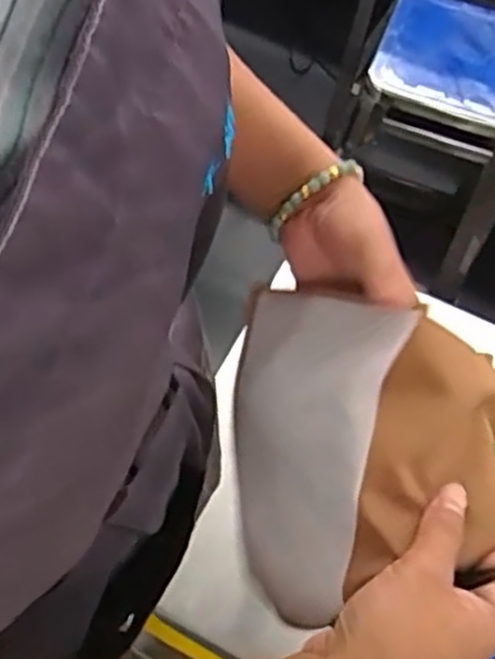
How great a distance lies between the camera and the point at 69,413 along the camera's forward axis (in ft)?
0.703

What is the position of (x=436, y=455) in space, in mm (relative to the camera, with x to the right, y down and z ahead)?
(97, 65, 390)

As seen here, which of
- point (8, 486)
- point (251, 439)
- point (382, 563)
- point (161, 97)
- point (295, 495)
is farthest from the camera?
point (251, 439)

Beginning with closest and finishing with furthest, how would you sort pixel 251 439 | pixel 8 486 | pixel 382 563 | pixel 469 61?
pixel 8 486 → pixel 382 563 → pixel 251 439 → pixel 469 61

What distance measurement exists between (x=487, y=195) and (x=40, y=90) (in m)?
1.363

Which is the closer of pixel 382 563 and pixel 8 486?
pixel 8 486

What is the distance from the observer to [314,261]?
447 millimetres

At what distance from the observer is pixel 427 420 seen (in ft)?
1.292

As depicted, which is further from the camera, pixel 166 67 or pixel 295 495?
pixel 295 495

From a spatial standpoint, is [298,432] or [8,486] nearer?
[8,486]

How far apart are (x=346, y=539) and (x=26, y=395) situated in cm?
23.0

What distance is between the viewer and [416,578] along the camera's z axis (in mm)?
333

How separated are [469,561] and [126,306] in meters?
0.235

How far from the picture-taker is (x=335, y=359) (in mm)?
412

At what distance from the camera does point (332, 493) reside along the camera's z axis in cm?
38.7

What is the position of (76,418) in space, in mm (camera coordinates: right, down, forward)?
(-51, 27, 218)

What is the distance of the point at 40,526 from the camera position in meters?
0.220

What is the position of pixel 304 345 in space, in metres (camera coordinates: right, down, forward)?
(0.032, 0.010, 0.431)

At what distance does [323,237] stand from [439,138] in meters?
0.902

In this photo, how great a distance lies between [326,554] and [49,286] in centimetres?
24.6

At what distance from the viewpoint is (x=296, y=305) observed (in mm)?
446

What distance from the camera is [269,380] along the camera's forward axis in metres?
0.442

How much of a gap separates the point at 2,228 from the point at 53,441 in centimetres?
6.9
